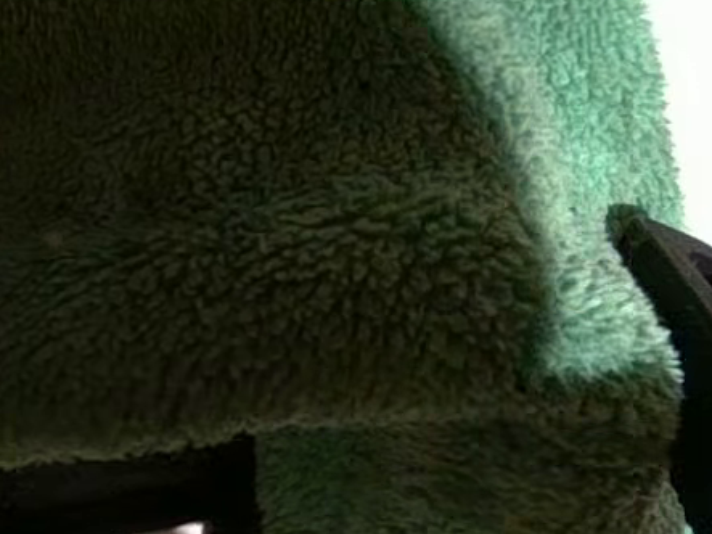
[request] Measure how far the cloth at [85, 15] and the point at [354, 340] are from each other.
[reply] 48 mm.
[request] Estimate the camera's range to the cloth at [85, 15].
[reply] 116 mm.
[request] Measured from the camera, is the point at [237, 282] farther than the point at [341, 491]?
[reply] No.
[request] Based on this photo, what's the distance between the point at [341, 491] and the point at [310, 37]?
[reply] 64 mm.
